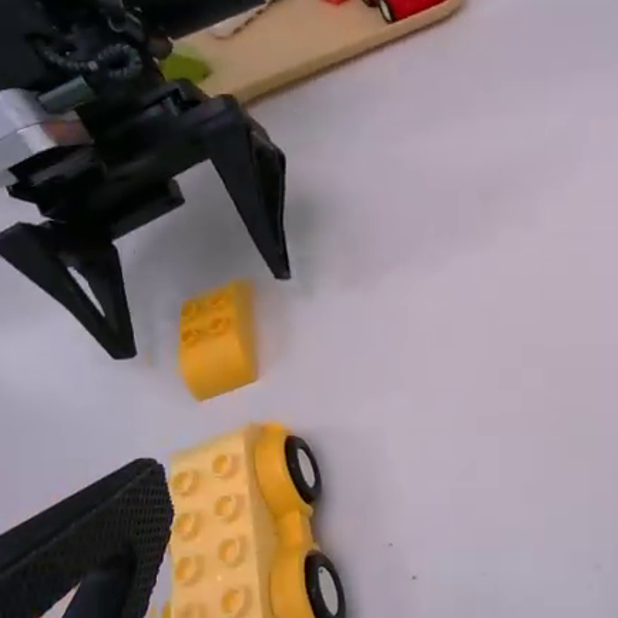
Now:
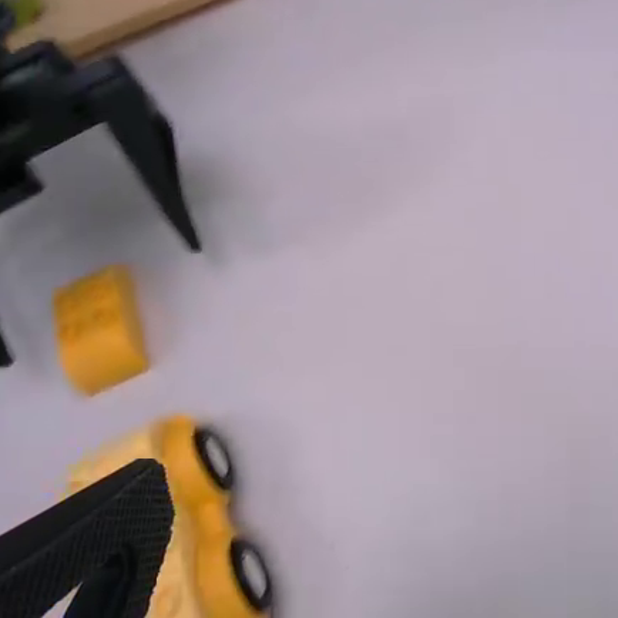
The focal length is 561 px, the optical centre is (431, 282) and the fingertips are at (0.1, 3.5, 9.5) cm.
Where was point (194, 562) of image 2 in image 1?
[270, 570]
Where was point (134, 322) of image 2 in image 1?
[248, 334]
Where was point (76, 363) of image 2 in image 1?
[191, 367]
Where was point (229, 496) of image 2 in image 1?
[313, 508]
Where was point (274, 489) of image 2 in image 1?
[357, 507]
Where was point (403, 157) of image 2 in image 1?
[510, 189]
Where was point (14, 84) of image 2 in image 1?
[148, 118]
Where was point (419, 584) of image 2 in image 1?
out of view
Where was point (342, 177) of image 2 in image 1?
[446, 209]
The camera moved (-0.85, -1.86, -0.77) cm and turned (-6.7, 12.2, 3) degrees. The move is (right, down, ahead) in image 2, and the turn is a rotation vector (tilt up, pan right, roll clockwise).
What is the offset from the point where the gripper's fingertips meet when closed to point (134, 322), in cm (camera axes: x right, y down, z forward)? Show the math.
Same point in image 1: (248, 334)
Lens distortion: small
Without the rotation = (248, 334) rotated by (6.7, -12.2, -3) degrees = (107, 284)
Disparity in y = 284 - 322 = -38 px
Pixels from centre = 284 - 282 = 2 px
Depth = (focal length * move down - pixels from centre * move ahead) / disparity = (561 * (-1.86) - 2 * (-0.77)) / (-38) = (-1043.46 - (-1.54)) / (-38) = -1041.92 / (-38) = 27.4 cm
Right of the camera: about -14.7 cm
Down from the camera: about 2.0 cm
Offset = (right, down, depth) - fingertips = (-14.7, 2.0, 27.4) - (0.1, 3.5, 9.5) = (-14.8, -1.5, 17.9) cm
Would the fingertips close on that exact spot? no
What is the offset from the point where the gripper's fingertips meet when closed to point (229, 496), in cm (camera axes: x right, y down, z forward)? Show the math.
Same point in image 1: (313, 508)
Lens distortion: small
Without the rotation = (313, 508) rotated by (6.7, -12.2, -3) degrees = (199, 456)
Disparity in y = 456 - 496 = -40 px
Pixels from centre = 456 - 282 = 174 px
Depth = (focal length * move down - pixels from centre * move ahead) / disparity = (561 * (-1.86) - 174 * (-0.77)) / (-40) = (-1043.46 - (-133.98)) / (-40) = -909.48 / (-40) = 22.7 cm
Right of the camera = (x - centre x) * depth / focal length = (229 - 431) * 22.7 / 561 = -8.2 cm
Down from the camera = (y - centre y) * depth / focal length = (496 - 282) * 22.7 / 561 = 8.7 cm
Offset = (right, down, depth) - fingertips = (-8.2, 8.7, 22.7) - (0.1, 3.5, 9.5) = (-8.3, 5.2, 13.2) cm
Would the fingertips close on that exact spot? no
